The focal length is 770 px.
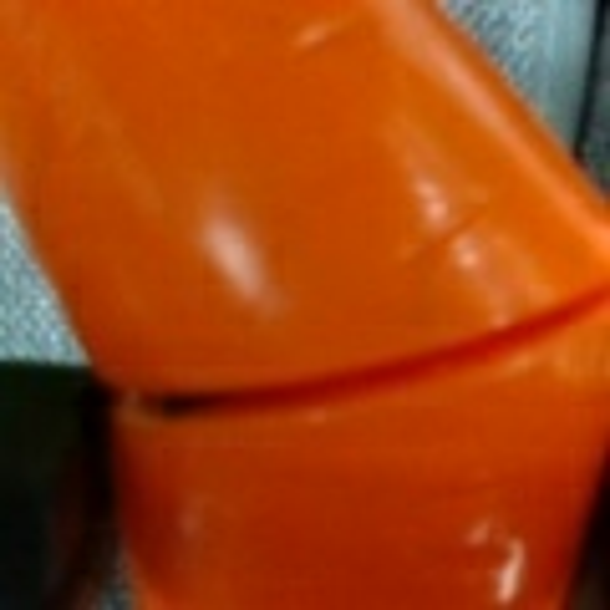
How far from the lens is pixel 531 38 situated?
11.6 cm

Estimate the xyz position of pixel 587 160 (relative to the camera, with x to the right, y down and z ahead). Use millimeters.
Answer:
(40, -27, 122)

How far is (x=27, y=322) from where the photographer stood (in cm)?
12.2

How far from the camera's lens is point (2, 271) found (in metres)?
0.12

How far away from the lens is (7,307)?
12.1 centimetres

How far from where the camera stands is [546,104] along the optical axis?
0.391ft

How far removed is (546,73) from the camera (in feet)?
0.39

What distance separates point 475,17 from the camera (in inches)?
4.47

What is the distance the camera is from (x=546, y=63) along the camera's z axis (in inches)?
4.62

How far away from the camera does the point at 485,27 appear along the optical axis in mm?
114

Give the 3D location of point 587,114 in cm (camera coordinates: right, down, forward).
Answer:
(4.0, -3.3, 12.0)
